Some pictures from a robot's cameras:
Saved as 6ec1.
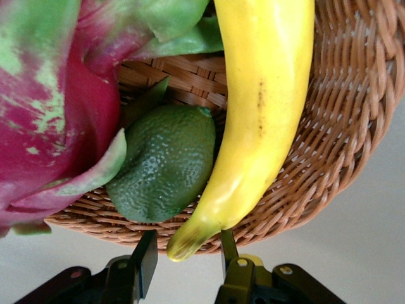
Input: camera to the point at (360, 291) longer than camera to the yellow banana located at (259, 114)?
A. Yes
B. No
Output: A
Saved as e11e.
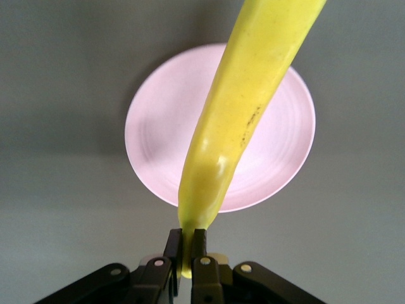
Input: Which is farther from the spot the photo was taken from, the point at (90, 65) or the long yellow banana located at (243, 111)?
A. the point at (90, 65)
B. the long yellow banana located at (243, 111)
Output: A
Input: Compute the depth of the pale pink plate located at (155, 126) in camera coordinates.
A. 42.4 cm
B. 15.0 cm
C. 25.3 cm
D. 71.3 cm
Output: C
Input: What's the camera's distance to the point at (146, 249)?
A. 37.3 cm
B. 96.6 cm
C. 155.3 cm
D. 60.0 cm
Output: A
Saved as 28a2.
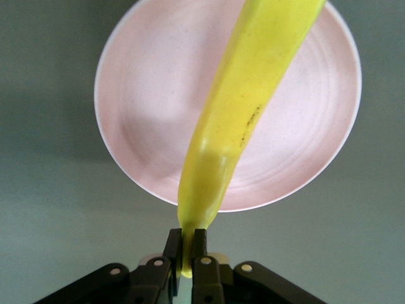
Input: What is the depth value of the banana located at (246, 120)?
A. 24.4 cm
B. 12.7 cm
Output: B
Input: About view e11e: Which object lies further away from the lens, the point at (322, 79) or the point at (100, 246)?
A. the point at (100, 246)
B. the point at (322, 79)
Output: A
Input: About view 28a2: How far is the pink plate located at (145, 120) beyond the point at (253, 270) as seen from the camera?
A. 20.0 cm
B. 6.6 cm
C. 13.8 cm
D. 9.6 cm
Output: D
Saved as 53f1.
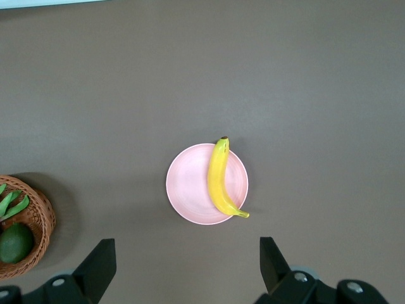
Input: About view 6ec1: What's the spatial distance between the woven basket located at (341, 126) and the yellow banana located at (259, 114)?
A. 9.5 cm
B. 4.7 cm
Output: B
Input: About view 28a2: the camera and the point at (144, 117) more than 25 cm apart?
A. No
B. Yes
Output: A
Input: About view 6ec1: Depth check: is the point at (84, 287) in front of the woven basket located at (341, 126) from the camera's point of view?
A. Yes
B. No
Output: A
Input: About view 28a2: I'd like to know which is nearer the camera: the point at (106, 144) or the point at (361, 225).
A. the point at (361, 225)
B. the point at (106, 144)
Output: B
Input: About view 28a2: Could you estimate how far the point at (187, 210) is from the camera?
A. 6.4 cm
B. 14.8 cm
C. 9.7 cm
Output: B
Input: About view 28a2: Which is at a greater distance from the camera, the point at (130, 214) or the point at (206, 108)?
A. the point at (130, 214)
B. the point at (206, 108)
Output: A
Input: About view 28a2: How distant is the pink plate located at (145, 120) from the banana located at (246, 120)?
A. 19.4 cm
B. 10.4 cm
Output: B
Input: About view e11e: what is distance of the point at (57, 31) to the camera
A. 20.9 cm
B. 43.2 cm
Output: A
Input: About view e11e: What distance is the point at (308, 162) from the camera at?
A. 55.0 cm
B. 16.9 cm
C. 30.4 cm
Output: C
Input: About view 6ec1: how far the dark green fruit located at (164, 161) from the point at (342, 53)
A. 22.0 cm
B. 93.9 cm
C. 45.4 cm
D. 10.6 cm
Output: D
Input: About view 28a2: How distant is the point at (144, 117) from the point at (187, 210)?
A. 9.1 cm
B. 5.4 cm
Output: A
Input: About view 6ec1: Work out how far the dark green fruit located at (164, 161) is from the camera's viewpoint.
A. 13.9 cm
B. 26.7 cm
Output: A
